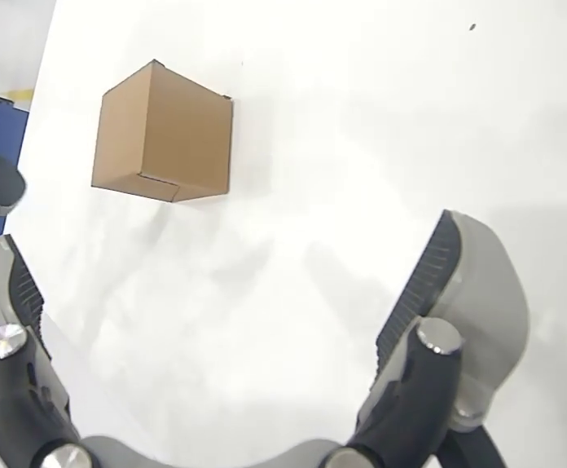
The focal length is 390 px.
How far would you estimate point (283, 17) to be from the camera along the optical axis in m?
0.304

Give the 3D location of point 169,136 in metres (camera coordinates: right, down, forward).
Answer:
(-0.078, -0.071, 0.274)

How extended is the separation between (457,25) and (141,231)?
303 millimetres

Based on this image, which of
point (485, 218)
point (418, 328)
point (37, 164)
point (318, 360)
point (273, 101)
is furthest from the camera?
point (37, 164)

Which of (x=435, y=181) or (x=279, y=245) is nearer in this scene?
(x=435, y=181)

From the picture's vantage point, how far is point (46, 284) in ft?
1.663

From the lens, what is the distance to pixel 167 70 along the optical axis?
0.272m

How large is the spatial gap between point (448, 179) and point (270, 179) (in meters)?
0.117

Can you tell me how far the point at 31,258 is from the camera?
1.830 feet

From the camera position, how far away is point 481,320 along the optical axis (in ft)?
0.271

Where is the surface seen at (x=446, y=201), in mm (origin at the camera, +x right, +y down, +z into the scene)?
(84, -17, 221)

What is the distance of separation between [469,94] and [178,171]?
0.596 ft

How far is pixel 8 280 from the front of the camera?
0.086m

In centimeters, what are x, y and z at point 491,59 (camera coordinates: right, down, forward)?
(10.5, -8.9, 21.6)

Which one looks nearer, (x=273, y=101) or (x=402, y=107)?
(x=402, y=107)

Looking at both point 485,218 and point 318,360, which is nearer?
point 485,218

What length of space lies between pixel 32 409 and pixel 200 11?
0.400m

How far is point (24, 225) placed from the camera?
1.981 ft

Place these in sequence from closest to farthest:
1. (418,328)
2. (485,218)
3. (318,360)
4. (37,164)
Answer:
(418,328), (485,218), (318,360), (37,164)

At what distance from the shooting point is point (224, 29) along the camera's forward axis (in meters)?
0.347

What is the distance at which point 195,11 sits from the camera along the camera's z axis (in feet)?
1.238

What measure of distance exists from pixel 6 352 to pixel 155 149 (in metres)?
0.211

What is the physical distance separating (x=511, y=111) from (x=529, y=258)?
7.1cm
